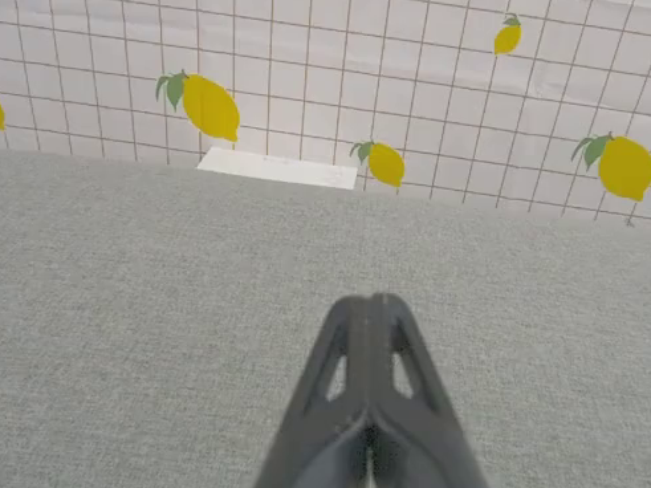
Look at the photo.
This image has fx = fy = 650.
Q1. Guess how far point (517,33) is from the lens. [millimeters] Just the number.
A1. 838

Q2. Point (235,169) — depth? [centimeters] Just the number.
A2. 93.2

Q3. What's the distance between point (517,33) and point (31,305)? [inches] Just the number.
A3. 28.3

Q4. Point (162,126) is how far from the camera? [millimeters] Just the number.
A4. 970

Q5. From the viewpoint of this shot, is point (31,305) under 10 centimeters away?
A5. Nope

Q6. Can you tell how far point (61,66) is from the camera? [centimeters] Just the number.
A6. 93.9

